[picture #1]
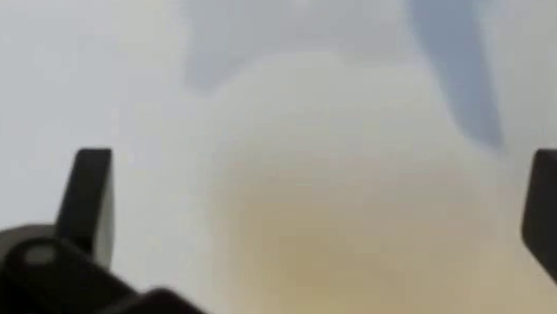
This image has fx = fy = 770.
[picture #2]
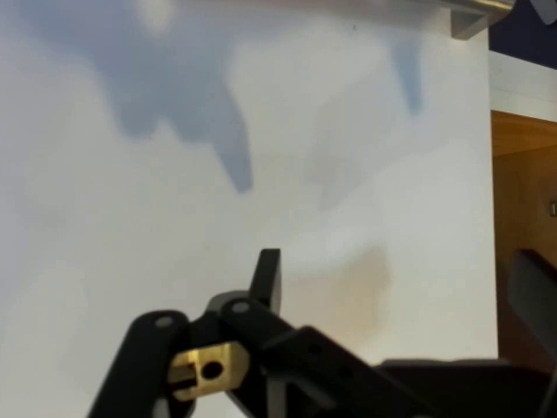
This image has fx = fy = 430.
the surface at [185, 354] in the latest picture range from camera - 10.7 centimetres
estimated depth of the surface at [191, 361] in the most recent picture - 10.9 centimetres
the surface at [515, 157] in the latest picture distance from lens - 51.1 centimetres
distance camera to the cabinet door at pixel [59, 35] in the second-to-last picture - 21.3 centimetres
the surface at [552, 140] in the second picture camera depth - 45.2 centimetres
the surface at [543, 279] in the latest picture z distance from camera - 12.8 centimetres
